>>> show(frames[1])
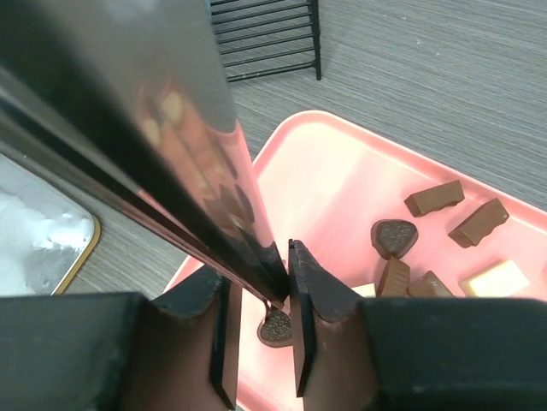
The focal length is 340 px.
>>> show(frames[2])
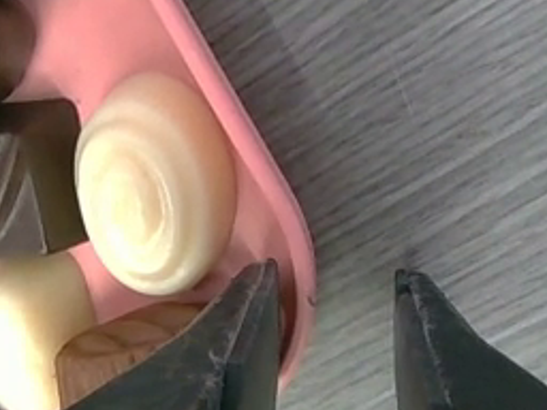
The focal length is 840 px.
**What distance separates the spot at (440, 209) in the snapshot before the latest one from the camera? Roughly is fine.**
Depth: 0.25 m.

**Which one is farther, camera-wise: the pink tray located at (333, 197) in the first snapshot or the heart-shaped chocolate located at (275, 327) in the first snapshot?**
I'd go with the pink tray.

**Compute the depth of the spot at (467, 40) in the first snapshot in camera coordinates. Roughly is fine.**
Around 0.30 m.

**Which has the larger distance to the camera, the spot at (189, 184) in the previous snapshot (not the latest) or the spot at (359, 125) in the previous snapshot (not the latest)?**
The spot at (359, 125) in the previous snapshot (not the latest) lies farther out.

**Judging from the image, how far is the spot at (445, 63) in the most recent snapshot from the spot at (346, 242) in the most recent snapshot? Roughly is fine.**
Around 0.04 m, point to point.

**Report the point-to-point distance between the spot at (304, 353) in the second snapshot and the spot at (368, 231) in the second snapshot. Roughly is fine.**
I get 0.03 m.

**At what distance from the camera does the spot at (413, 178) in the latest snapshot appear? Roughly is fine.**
I'd say 0.14 m.

